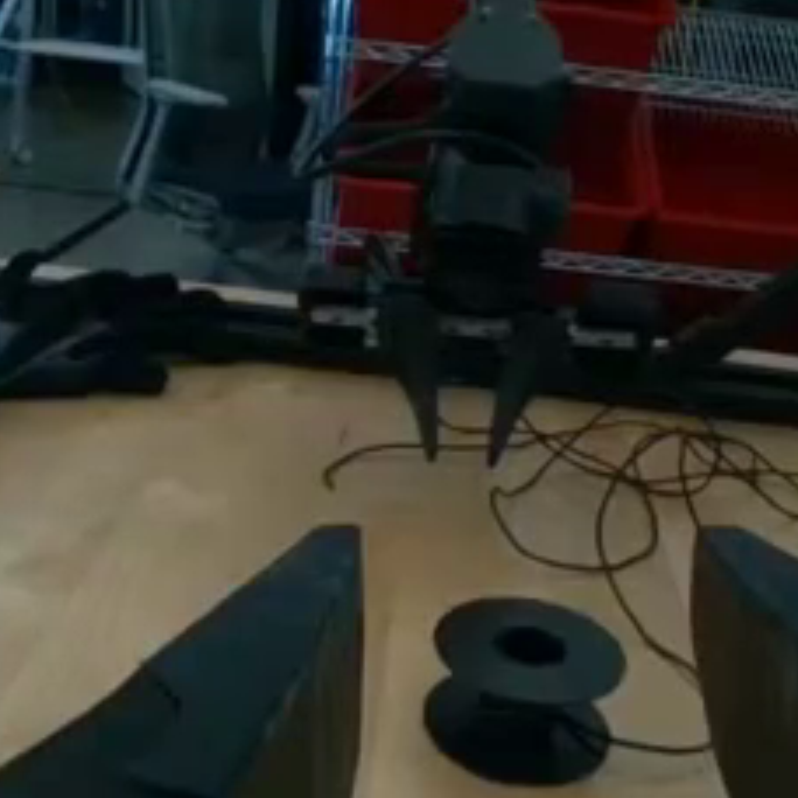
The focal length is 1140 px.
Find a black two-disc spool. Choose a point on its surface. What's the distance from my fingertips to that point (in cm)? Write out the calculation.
Where the fingertips would meet: pixel (535, 581), depth ≈ 11.0 cm
Black two-disc spool: pixel (537, 659), depth ≈ 40.1 cm
Forward = object depth − fingertip depth = 40.1 − 11.0 = 29.1 cm
Right of the fingertips ≈ 2.7 cm
Down from the fingertips ≈ 7.9 cm
Total distance = √(forward² + right² + down²) = √(29.1² + 2.7² + 7.9²) = 30.3 cm
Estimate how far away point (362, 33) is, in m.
1.90
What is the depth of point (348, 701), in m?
0.09
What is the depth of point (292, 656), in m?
0.08
